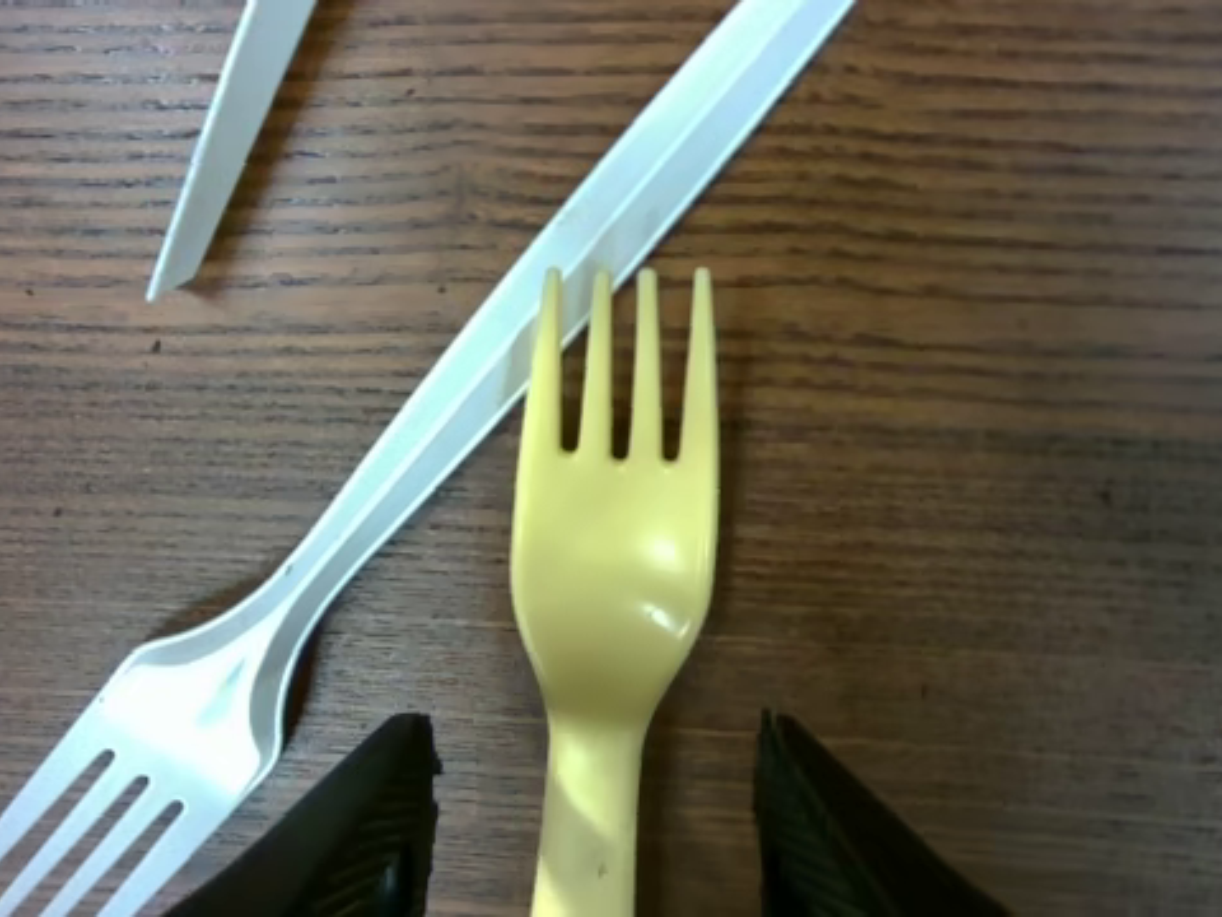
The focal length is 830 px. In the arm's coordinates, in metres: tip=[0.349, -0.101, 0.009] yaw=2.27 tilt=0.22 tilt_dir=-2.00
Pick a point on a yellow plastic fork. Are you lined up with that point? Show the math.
Yellow plastic fork: at (612, 548)
Spot straight below the gripper: (597, 721)
Error right in the image: about 0.002 m
Error up in the image: about 0.022 m
Image right, in the arm's axes = (cos(yaw), sin(yaw)) = (cos(2.27), sin(2.27)) = (-0.644, 0.765)
Image up, in the arm's axes = (-sin(yaw), cos(yaw)) = (-0.765, -0.644)
Move = error right * image right + error up * image up = 0.002 * (-0.644, 0.765) + 0.022 * (-0.765, -0.644) = (-0.018, -0.013) m
Goal = tip + move = (0.349, -0.101) + (-0.018, -0.013) = (0.331, -0.114) m
Distance to move = sqrt((-0.018)^2 + (-0.013)^2) = 0.022 m
Lined up (within 0.02 m)? 0.022 >= 0.02, so no
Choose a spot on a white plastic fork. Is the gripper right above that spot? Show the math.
White plastic fork: at (434, 421)
Spot straight below the gripper: (597, 721)
Error right in the image: about -0.021 m
Error up in the image: about 0.035 m
Image right, in the arm's axes = (cos(yaw), sin(yaw)) = (cos(2.27), sin(2.27)) = (-0.644, 0.765)
Image up, in the arm's axes = (-sin(yaw), cos(yaw)) = (-0.765, -0.644)
Move = error right * image right + error up * image up = -0.021 * (-0.644, 0.765) + 0.035 * (-0.765, -0.644) = (-0.013, -0.039) m
Goal = tip + move = (0.349, -0.101) + (-0.013, -0.039) = (0.336, -0.140) m
Distance to move = sqrt((-0.013)^2 + (-0.039)^2) = 0.041 m
Lined up (within 0.02 m)? 0.041 >= 0.02, so no
